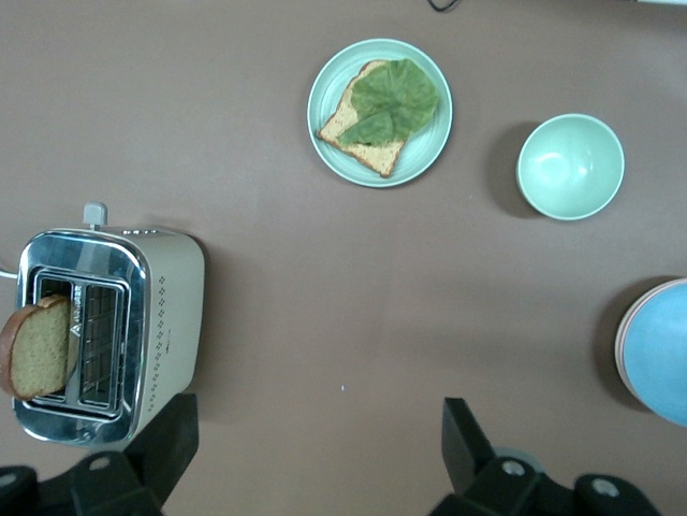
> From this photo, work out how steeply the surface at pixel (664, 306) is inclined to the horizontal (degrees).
10
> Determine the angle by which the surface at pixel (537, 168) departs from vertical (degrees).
77
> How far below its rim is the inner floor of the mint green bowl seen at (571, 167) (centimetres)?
3.3
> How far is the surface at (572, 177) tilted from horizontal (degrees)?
10
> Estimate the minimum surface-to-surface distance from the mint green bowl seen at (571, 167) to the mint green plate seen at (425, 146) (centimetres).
9.7
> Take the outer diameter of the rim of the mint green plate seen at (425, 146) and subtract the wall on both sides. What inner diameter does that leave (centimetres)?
18.9
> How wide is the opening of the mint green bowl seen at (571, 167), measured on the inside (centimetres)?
12.5
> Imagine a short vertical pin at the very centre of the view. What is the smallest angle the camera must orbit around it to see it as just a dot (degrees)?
6
